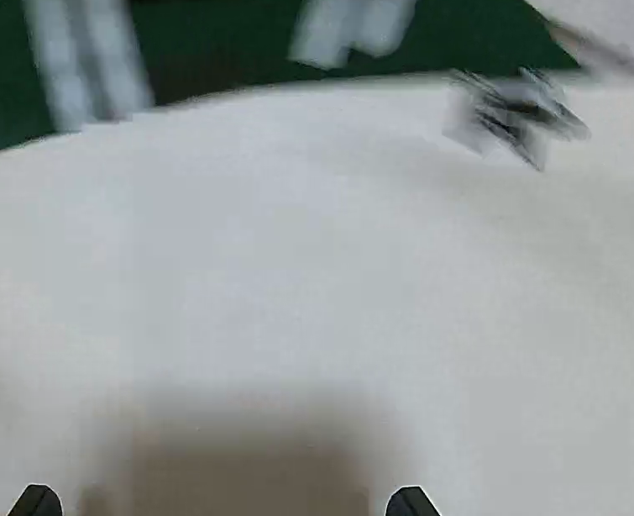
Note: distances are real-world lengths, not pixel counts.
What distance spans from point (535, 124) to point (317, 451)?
13.6 centimetres

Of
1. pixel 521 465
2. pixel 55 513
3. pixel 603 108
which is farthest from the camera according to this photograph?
pixel 603 108

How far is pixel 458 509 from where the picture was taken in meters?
0.121

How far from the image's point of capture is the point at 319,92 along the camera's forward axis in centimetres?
16.2

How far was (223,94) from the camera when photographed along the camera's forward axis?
15.7cm

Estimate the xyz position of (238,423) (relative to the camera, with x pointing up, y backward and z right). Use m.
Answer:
(-0.040, -0.121, -0.019)

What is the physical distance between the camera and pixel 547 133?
0.568ft

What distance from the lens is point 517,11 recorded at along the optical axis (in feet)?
0.637

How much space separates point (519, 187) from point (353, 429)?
95 millimetres

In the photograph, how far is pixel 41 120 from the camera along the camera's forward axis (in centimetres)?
14.6

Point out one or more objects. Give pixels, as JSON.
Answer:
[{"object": "varsity jacket", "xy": [227, 308]}]

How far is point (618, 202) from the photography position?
0.169m

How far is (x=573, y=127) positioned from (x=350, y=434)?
0.143 meters

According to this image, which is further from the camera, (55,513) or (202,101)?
(202,101)

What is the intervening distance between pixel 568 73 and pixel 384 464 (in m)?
0.171

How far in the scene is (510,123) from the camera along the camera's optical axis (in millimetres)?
171

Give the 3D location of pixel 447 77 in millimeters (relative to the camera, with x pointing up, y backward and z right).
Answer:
(65, -174, 48)

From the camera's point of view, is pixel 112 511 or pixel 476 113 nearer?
pixel 112 511
